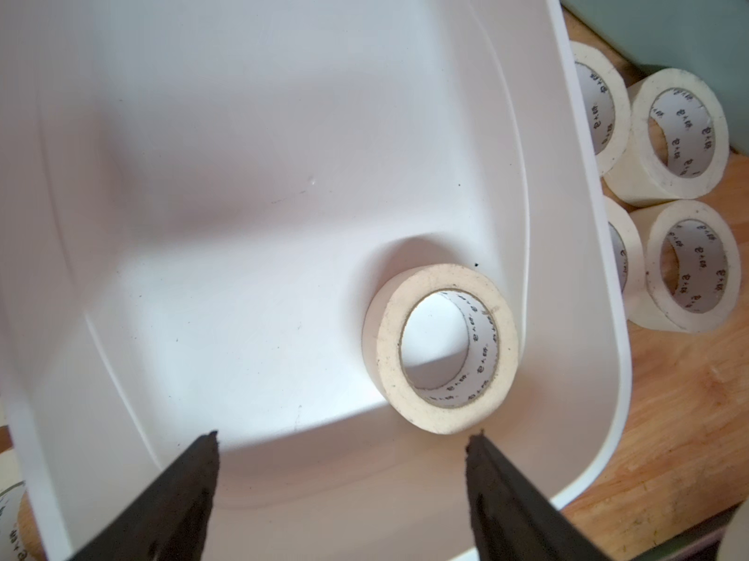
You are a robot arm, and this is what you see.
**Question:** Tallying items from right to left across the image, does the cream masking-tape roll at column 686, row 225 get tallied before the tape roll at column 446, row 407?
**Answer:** Yes

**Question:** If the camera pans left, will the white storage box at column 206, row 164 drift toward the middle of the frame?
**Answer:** Yes

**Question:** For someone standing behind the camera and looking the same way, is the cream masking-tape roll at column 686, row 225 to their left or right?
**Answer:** Right

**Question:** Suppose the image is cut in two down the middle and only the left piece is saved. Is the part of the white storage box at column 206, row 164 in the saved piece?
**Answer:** Yes

